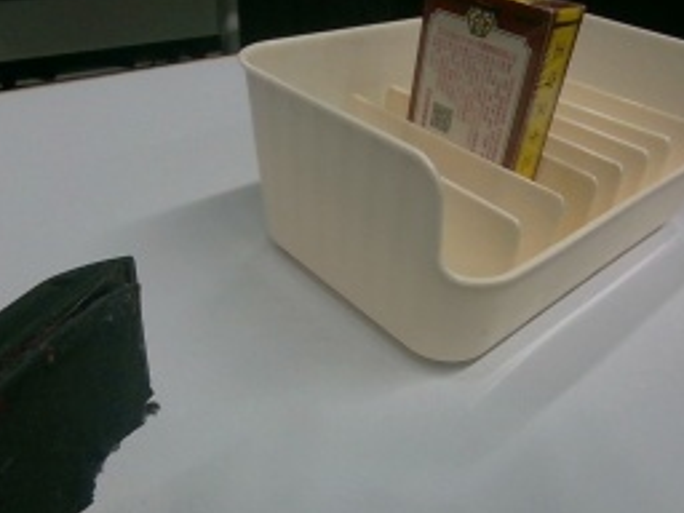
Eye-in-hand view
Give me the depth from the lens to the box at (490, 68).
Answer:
0.23 metres
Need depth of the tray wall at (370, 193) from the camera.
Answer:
0.20 metres
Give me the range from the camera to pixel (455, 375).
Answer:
0.23 metres
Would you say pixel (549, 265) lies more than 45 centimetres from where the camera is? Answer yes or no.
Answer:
No
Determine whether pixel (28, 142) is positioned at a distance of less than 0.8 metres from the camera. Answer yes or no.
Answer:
Yes
